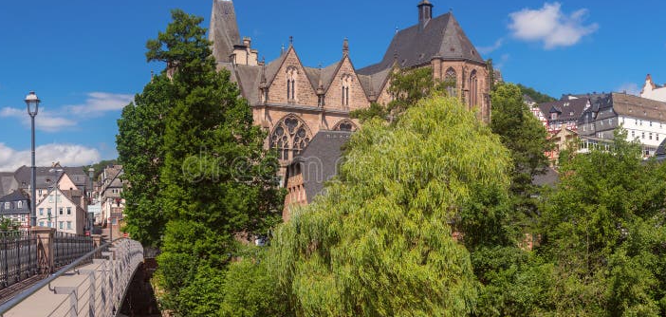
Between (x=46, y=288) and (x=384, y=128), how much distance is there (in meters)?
18.5

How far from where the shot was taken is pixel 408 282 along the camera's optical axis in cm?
2171

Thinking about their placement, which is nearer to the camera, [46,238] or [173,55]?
[46,238]

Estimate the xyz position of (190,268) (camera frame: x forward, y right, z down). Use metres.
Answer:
(32.95, -6.66, 5.11)

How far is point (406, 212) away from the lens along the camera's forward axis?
2349 cm

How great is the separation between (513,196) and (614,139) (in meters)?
5.30

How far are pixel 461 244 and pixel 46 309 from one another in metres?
16.9

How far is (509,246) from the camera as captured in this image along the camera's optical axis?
2625cm

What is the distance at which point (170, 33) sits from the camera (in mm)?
36359

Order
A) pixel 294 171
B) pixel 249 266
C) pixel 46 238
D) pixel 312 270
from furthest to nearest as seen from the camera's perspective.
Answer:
pixel 294 171, pixel 249 266, pixel 312 270, pixel 46 238

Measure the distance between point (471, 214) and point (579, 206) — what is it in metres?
6.04

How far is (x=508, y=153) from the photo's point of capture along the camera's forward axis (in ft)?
92.8

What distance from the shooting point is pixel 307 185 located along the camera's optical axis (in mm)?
40430

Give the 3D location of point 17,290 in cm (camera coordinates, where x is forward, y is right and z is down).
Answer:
(1378, -617, 259)

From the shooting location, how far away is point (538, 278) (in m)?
26.1

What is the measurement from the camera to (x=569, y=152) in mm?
36883

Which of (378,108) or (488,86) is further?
(488,86)

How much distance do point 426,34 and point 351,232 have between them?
54.4 m

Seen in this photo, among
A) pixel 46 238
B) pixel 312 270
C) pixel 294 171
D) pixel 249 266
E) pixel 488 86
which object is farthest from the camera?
pixel 488 86

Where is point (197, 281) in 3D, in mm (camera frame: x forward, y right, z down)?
(32579, -6234, 5664)

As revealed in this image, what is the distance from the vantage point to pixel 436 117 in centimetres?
2771

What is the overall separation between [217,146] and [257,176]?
13.2ft

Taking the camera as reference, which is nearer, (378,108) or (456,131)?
(456,131)
